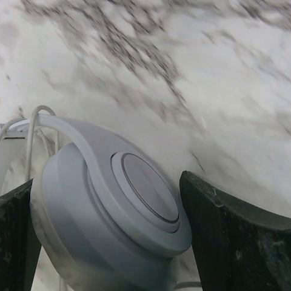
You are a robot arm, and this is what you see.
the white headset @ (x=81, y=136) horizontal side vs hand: Left.
